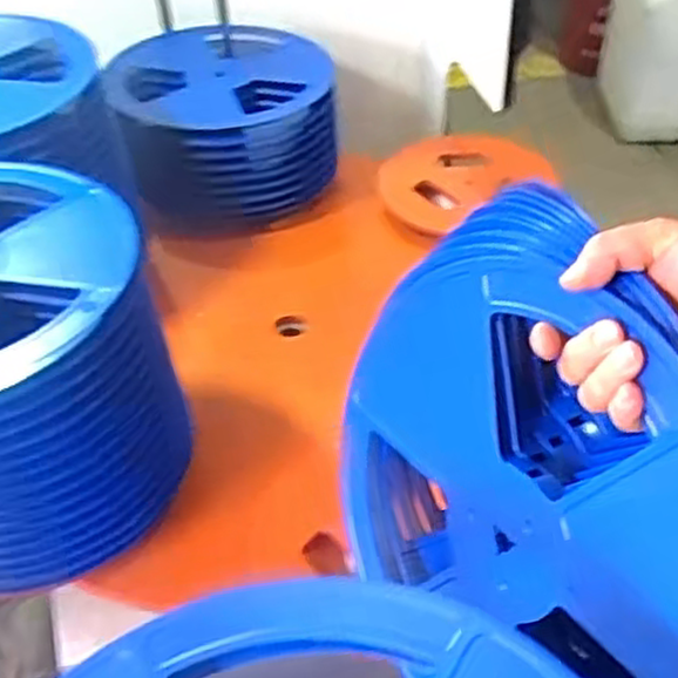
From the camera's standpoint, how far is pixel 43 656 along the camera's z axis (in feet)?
4.483

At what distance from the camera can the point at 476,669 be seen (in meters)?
0.354

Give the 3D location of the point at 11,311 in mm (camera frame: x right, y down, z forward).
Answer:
(-272, -16, 773)

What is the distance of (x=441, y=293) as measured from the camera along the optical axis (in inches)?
19.89

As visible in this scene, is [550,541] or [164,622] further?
[550,541]

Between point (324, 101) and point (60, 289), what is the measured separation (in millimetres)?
617

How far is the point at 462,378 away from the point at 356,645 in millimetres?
180

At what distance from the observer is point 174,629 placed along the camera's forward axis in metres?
0.395

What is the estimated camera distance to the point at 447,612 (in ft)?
1.208

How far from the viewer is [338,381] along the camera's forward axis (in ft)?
3.805

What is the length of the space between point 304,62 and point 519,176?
14.63 inches

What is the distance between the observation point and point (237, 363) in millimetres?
1149

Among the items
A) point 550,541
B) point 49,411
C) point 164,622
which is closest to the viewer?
point 164,622

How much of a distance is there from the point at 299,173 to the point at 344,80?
0.425 m

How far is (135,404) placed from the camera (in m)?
0.803

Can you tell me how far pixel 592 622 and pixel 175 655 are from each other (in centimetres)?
21.9

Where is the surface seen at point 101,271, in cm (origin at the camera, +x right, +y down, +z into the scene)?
(-19.7, -5.1, 77.6)

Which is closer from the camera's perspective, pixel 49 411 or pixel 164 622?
pixel 164 622

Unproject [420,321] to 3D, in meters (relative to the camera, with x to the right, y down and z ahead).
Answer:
(0.051, -0.007, 0.520)

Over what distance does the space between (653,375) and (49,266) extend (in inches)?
22.11

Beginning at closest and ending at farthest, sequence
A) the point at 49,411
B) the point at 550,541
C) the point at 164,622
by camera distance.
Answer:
the point at 164,622, the point at 550,541, the point at 49,411

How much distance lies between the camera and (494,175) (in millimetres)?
1390
